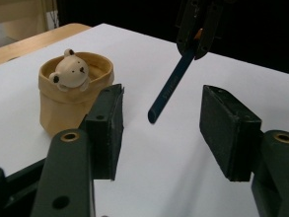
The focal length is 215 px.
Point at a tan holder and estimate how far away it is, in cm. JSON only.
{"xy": [75, 96], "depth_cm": 19.7}
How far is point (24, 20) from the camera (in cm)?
176.1
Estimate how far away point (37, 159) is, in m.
0.218
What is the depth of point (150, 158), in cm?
23.4
